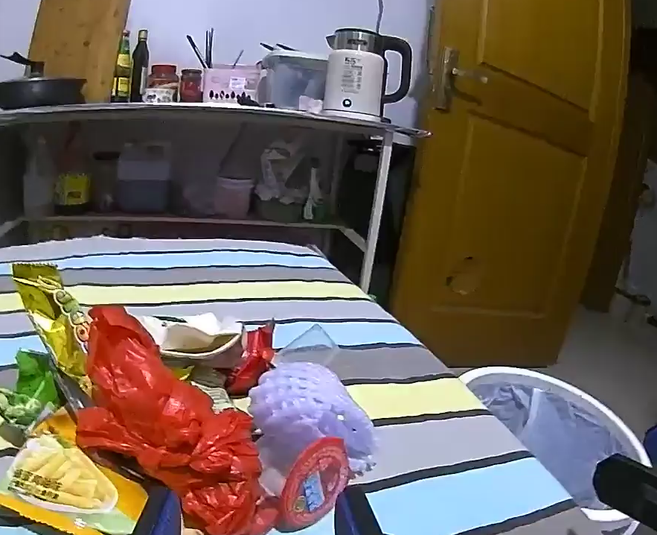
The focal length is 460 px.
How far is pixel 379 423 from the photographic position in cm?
28.8

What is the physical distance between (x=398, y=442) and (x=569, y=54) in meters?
1.493

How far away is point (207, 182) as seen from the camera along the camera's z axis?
4.357 ft

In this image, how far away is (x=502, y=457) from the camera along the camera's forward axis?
27.3 cm

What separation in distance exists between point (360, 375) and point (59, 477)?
0.233m

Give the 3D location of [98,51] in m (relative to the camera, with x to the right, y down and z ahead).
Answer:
(-0.640, -0.695, 1.152)

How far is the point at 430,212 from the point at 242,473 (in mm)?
1169

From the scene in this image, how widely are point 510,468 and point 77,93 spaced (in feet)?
4.214

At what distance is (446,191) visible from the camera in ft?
4.166

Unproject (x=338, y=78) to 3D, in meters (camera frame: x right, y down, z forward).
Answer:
(0.037, -0.458, 1.040)

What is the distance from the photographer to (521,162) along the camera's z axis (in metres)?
1.317

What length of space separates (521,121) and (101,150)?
1245mm

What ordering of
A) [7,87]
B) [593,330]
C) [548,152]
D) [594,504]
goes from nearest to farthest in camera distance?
[594,504]
[7,87]
[548,152]
[593,330]

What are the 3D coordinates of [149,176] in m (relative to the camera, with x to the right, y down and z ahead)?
(-0.500, -0.281, 1.244)

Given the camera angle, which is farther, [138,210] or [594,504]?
[138,210]

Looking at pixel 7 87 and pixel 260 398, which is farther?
pixel 7 87

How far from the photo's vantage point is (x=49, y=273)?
0.754 ft

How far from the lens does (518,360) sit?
1.589 m

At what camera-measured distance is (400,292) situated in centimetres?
133.1

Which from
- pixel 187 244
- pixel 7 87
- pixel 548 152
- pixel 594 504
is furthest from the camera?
pixel 548 152

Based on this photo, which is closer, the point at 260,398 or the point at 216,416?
the point at 216,416

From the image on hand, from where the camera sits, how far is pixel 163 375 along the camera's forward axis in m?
0.188

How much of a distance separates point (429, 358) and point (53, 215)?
120.9cm
